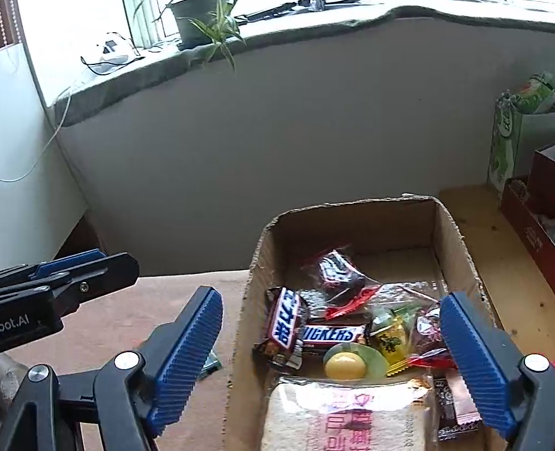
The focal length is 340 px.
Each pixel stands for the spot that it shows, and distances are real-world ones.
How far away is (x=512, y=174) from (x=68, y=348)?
0.863m

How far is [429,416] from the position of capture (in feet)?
0.545

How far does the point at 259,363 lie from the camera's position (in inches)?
9.41

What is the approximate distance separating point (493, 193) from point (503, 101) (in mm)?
250

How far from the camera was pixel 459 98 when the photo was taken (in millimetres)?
623

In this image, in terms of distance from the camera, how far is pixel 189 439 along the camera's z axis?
0.230 metres

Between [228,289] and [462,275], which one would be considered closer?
[462,275]

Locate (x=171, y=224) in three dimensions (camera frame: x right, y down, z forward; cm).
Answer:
(-29.1, -0.1, 89.3)

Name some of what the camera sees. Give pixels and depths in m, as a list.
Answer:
- bread (346, 444): 0.167 m
- box (452, 236): 0.259 m

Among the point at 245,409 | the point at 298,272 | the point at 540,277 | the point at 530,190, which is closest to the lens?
the point at 245,409

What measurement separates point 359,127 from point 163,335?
0.678 metres

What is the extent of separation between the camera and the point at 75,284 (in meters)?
0.142

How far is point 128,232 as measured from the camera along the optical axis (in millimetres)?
927

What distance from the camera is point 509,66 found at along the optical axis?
0.554 metres

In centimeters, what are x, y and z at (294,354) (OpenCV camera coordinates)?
(1.1, 9.9, 24.4)

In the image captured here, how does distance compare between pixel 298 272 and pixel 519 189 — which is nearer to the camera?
pixel 298 272

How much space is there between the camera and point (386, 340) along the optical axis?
248 mm

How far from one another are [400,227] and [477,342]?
248 millimetres
